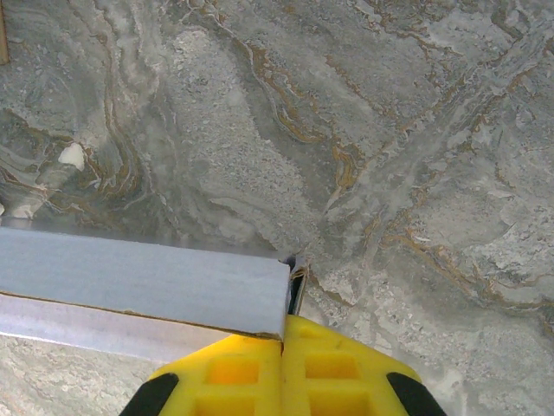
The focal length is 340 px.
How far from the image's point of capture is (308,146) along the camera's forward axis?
23.3cm

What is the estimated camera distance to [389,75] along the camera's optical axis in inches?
9.11

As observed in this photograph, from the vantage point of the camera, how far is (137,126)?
24.5 cm

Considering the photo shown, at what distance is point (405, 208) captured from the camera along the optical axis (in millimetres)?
225

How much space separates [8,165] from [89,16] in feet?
0.42

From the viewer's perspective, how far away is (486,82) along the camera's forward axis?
0.739 ft

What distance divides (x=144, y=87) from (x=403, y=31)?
0.19 meters

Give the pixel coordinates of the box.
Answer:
(138, 277)

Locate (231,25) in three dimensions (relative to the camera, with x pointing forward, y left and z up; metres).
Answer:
(0.244, 0.034, 0.132)

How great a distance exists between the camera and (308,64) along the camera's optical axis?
0.777ft

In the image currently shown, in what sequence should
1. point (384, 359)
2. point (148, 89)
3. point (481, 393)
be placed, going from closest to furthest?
point (384, 359), point (481, 393), point (148, 89)

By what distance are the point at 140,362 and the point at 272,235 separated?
126 millimetres

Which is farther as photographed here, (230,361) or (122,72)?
(122,72)

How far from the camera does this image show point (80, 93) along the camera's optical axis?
25.0cm

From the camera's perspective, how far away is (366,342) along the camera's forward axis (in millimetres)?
222

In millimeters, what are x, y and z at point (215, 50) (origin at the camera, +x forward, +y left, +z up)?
(243, 45, 114)

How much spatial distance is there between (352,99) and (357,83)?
0.01m

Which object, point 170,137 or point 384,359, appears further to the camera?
point 170,137
